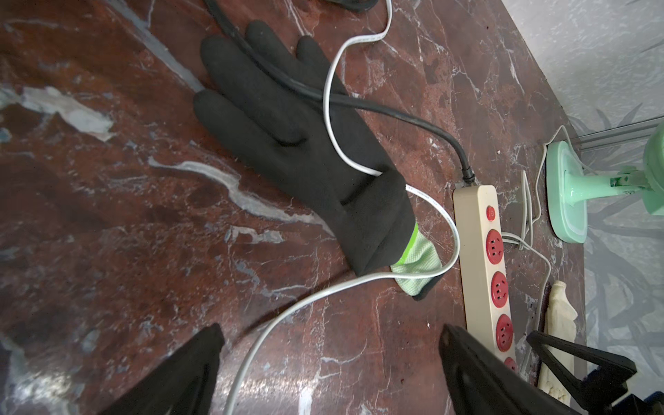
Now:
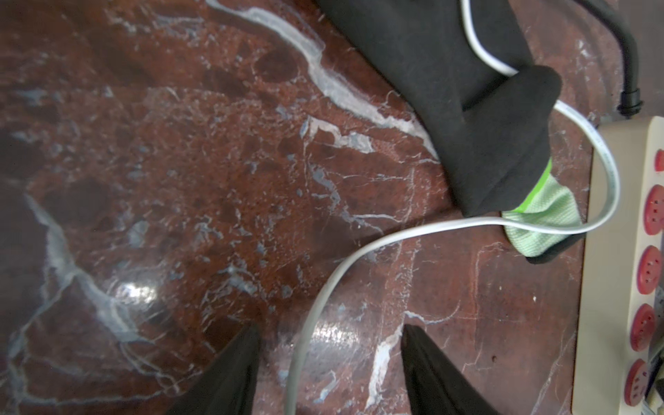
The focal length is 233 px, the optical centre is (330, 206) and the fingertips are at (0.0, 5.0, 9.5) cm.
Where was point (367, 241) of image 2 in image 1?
[284, 308]
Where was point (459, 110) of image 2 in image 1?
[340, 207]
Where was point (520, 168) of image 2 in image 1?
[392, 235]
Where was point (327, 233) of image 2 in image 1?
[250, 309]
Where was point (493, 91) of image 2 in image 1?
[364, 189]
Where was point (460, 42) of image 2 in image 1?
[337, 161]
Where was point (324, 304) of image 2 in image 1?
[249, 365]
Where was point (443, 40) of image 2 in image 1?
[321, 167]
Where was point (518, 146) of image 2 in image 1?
[384, 225]
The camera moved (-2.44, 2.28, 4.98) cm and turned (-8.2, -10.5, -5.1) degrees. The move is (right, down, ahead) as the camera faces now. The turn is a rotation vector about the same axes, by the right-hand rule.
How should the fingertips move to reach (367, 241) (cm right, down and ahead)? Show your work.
Match in image 1: (284, 308)
Lens distortion: small
Without the rotation = (284, 308) rotated by (8.2, 10.5, 5.1) degrees = (322, 266)
Disparity in x = 322 − 367 = -45 px
Pixels from centre = 322 − 330 = -8 px
Depth = (focal length × move right − pixels from centre × move ahead) / disparity = (233 × (-2.44) − (-8) × 4.98) / (-45) = (-568.52 − (-39.84)) / (-45) = -528.68 / (-45) = 11.7 cm
Right of the camera = (x − centre x) × depth / focal length = (367 − 330) × 11.7 / 233 = 1.9 cm
Down from the camera = (y − centre y) × depth / focal length = (241 − 206) × 11.7 / 233 = 1.8 cm
From the fingertips = (right, down, depth) − fingertips = (1.9, 1.8, 11.7) − (0.0, 5.0, 9.5) = (1.9, -3.2, 2.2) cm
Between the fingers? no
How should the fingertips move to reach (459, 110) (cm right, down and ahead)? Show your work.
Match in image 1: (340, 207)
Lens distortion: small
Without the rotation = (340, 207) rotated by (8.2, 10.5, 5.1) degrees = (385, 176)
Disparity in x = 385 − 459 = -74 px
Pixels from centre = 385 − 330 = 55 px
Depth = (focal length × move right − pixels from centre × move ahead) / disparity = (233 × (-2.44) − 55 × 4.98) / (-74) = (-568.52 − 273.9) / (-74) = -842.42 / (-74) = 11.4 cm
Right of the camera ≈ 6.3 cm
Down from the camera ≈ -4.4 cm
From the fingertips = (right, down, depth) − fingertips = (6.3, -4.4, 11.4) − (0.0, 5.0, 9.5) = (6.3, -9.4, 1.9) cm
Between the fingers? no
